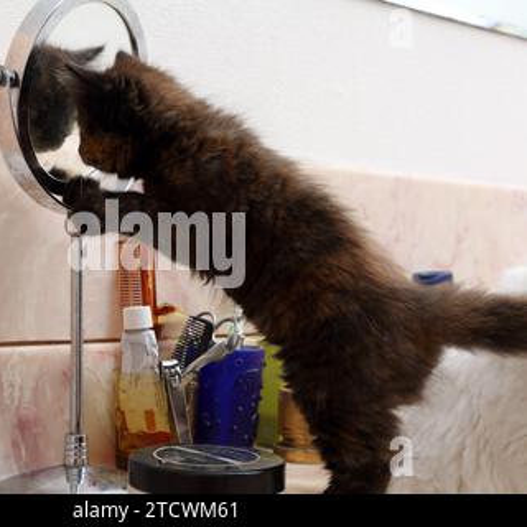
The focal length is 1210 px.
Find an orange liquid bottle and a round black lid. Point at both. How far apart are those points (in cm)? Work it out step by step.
Orange liquid bottle: pixel (140, 389), depth ≈ 104.5 cm
Round black lid: pixel (206, 471), depth ≈ 87.9 cm
Difference across the image ≈ 6.6 cm
Depth difference = 104.5 - 87.9 = 16.6 cm
Straight-line distance = √(difference across the image² + depth difference²) = √(6.6² + 16.6²) = 17.9 cm
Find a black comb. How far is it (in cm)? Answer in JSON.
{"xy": [195, 340], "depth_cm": 105.1}
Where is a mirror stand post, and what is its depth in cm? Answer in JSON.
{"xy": [74, 438], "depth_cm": 98.3}
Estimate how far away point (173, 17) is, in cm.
114.5
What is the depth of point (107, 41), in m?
1.01
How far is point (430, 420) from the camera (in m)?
1.02
